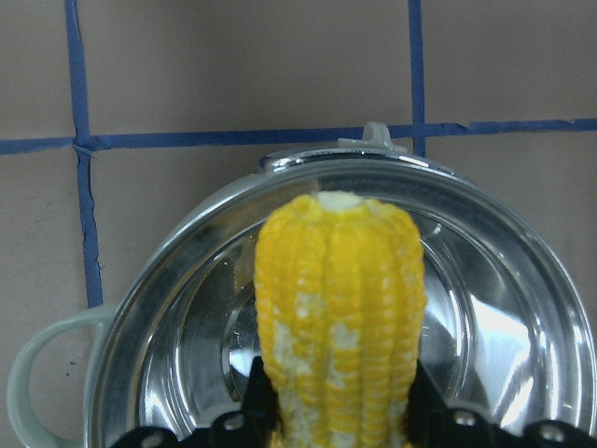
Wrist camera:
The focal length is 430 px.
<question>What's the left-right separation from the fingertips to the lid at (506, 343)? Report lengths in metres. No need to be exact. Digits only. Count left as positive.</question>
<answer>-0.10</answer>
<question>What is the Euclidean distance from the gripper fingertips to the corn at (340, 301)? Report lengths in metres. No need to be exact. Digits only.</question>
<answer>0.05</answer>
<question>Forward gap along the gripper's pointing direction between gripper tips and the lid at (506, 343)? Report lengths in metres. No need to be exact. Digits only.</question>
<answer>0.08</answer>
